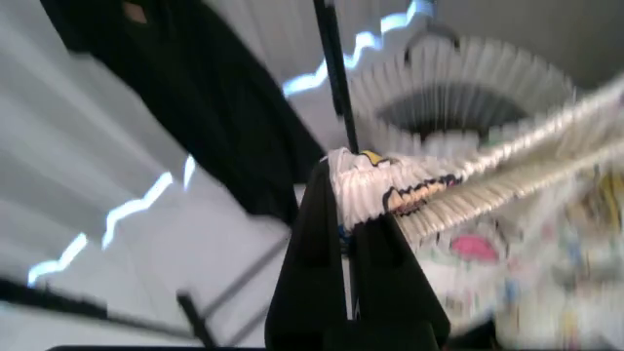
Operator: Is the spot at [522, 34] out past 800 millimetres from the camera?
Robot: yes
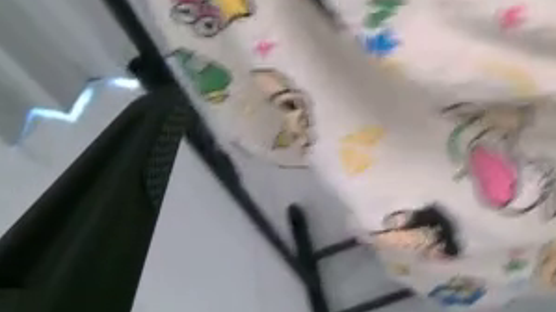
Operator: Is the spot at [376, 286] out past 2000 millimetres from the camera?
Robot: no
